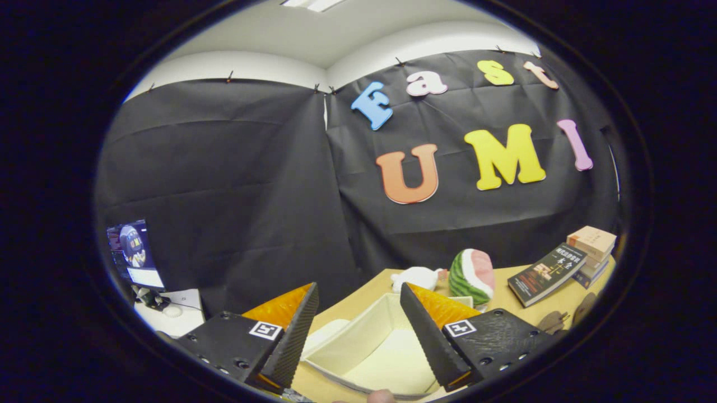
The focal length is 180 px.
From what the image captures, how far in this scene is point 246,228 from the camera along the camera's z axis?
684mm

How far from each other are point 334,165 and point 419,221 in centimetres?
62.2

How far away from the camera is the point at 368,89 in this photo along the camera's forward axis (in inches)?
36.53

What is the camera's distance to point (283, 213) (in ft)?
2.67

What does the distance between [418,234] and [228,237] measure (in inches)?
35.24

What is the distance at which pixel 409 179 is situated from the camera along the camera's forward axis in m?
0.88

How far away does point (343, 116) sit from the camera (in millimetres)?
1051

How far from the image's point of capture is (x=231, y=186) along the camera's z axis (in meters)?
0.64

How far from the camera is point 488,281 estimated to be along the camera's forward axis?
0.36 meters

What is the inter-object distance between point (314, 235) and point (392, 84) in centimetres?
112.3

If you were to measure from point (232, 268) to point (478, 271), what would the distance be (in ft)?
3.10

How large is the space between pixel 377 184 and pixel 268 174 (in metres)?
0.57

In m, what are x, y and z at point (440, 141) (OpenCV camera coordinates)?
(0.373, -0.352, 0.780)

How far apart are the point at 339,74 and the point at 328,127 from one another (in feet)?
2.51

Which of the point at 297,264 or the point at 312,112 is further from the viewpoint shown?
the point at 312,112

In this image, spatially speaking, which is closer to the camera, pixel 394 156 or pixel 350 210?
pixel 394 156

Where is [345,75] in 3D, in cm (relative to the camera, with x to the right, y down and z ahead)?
(-15.1, -123.9, 112.6)

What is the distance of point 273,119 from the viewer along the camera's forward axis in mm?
800

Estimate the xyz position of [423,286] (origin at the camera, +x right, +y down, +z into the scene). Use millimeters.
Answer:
(178, 282, 463)

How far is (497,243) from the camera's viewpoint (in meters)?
0.64
